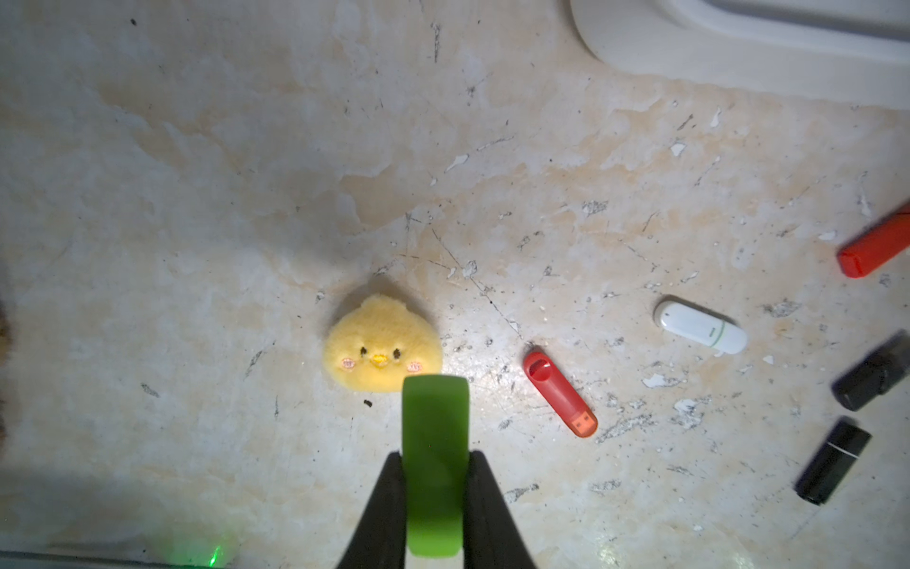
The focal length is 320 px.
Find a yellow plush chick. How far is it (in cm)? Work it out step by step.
Pixel: (381, 347)
Endpoints: (340, 384), (424, 318)
Span in pixels = √((424 − 340)² + (384 − 318)²) = 107 px
Physical span ≈ 5.4 cm
Distance from the camera = focal length × physical span ÷ span in pixels = 320 × 5.4 ÷ 107 = 16.1 cm
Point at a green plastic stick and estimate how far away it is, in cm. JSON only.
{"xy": [436, 413], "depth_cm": 8.1}
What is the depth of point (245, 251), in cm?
17.5
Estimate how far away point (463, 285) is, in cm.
18.5
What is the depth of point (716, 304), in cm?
19.5
